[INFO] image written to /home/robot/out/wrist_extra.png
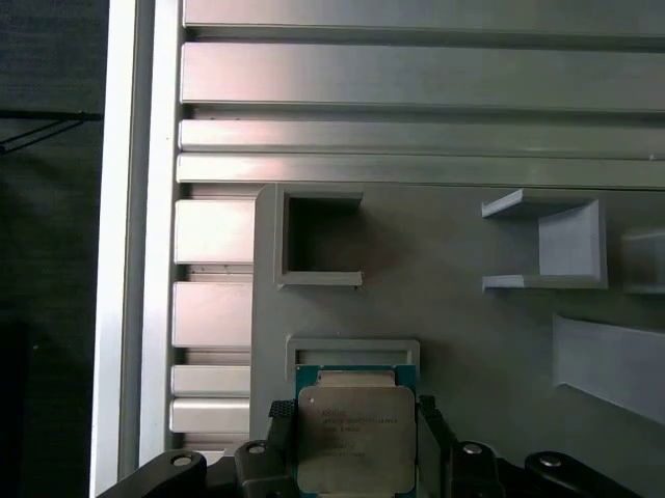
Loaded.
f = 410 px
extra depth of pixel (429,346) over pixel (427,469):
6.0 centimeters.
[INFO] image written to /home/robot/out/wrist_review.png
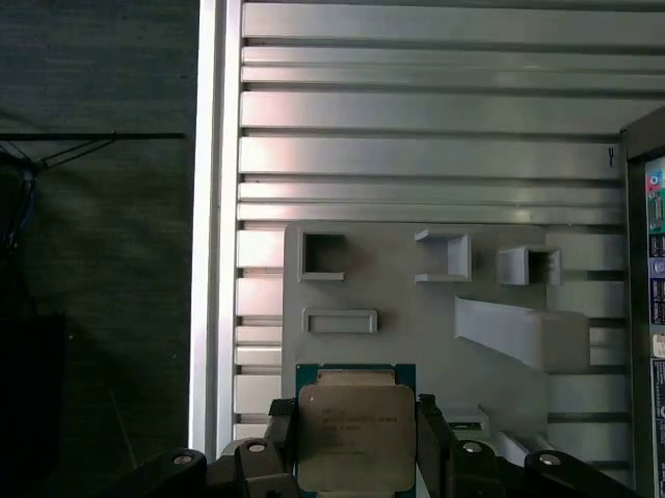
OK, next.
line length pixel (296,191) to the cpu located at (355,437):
23.6 centimeters.
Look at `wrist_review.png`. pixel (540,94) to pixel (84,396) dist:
130.1 centimeters.
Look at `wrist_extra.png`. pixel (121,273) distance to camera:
19.8 centimeters.
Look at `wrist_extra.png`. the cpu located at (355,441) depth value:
14.6 centimeters.
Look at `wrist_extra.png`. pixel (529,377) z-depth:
19.1 centimeters.
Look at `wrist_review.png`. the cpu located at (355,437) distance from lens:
14.8 centimeters.
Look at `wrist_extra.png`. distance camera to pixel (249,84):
20.4 centimeters.
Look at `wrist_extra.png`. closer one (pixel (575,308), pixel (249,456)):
Pixel (249,456).
